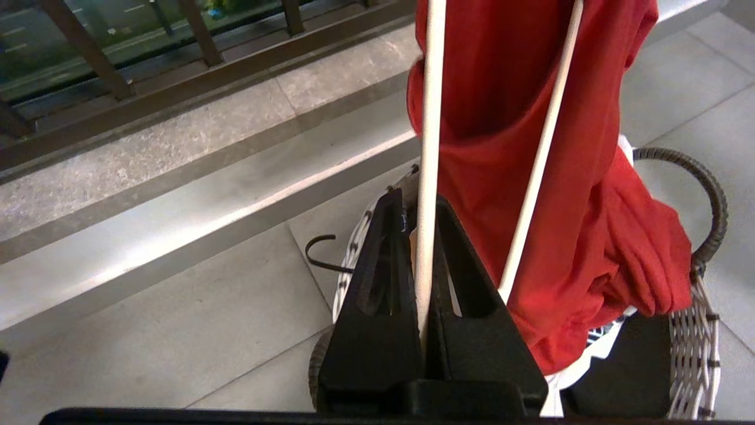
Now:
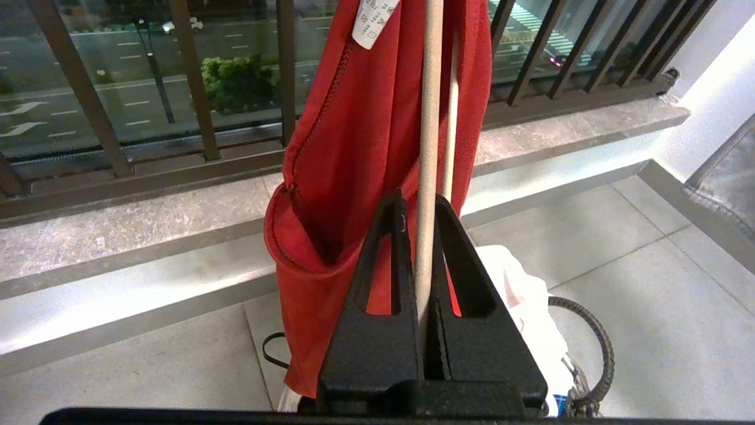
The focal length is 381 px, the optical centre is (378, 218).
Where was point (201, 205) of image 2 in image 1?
[216, 120]
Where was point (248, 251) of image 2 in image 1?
[278, 166]
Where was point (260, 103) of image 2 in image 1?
out of view
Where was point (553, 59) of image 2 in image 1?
out of view
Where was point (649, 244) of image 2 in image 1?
[739, 92]
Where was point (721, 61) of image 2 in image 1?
out of view
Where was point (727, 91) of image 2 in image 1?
out of view
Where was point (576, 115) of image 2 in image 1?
out of view
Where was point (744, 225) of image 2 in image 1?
out of view
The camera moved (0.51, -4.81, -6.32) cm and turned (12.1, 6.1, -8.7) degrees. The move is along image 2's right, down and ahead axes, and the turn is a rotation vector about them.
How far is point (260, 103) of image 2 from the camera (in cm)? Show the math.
Same point in image 1: out of view, so can't triangulate
Estimated depth ≈ 65.2 cm
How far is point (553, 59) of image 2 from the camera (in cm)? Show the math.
Same point in image 1: out of view, so can't triangulate
Estimated depth ≈ 91.7 cm
